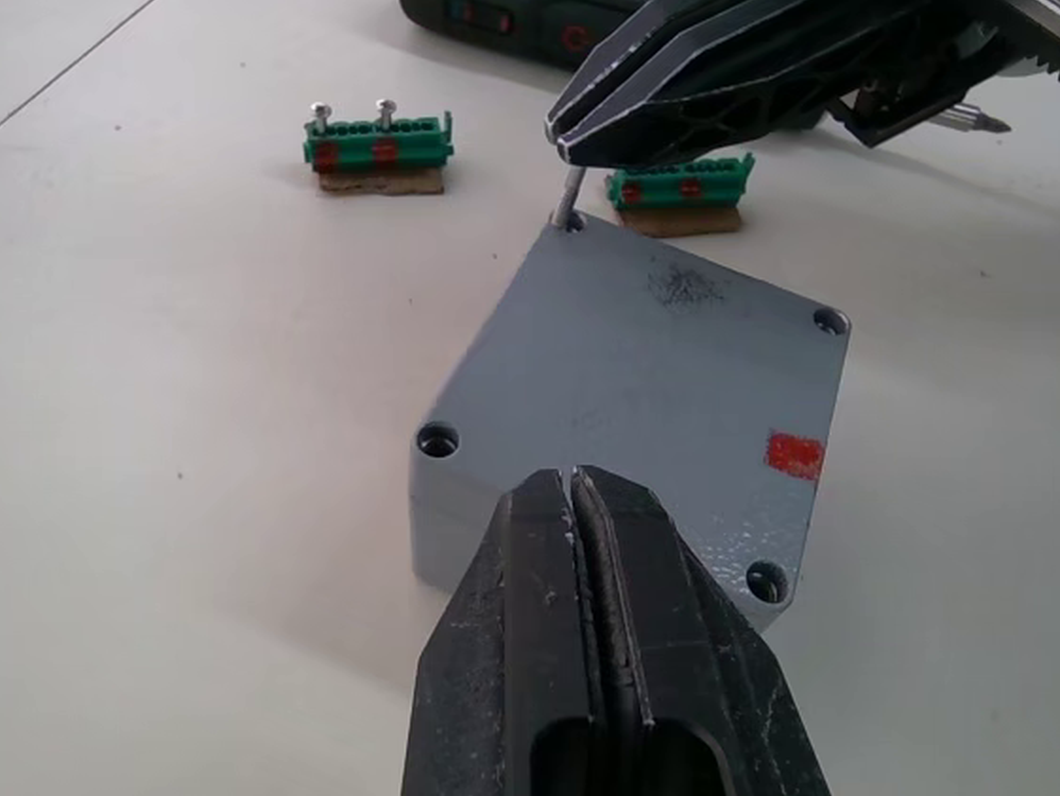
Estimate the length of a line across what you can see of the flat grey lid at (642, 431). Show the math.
Physical span: about 7.4 cm
Edge pixels: (442, 387), (820, 471)
Span in pixels = sqrt((820 - 442)^2 + (471 - 387)^2) = 387 px
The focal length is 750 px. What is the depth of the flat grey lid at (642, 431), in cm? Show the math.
Distance = focal length * physical span / span in pixels = 750 * 7.4 / 387 = 14.3 cm
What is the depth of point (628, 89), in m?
0.141
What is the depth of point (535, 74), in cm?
29.3
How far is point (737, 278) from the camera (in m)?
0.165
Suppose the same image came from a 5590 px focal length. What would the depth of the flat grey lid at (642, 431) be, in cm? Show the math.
Distance = focal length * physical span / span in pixels = 5590 * 7.4 / 387 = 106.9 cm
